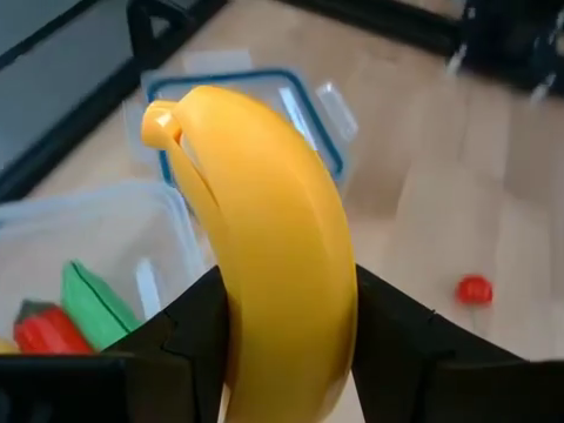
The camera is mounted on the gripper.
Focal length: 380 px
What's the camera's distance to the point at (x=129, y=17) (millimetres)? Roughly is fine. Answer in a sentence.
It's 468 mm away.
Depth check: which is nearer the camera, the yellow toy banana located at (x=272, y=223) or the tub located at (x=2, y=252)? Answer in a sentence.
That would be the yellow toy banana.
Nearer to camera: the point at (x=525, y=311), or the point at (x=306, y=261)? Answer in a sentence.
That's the point at (x=306, y=261).
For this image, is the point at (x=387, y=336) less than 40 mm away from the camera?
nope
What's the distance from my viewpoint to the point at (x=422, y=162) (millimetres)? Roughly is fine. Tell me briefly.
Looks like 401 mm.
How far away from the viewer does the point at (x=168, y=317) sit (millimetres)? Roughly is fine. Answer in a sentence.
That's 71 mm.
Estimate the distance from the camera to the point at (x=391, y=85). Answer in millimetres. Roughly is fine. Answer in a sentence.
I'd say 470 mm.
